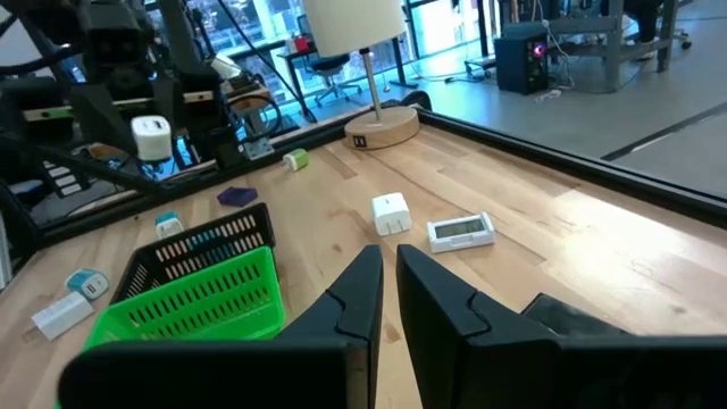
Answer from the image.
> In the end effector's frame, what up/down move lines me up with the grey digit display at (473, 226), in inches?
down: 3.7
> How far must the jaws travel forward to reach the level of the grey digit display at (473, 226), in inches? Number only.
9.4
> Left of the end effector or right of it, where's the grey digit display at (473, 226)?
right
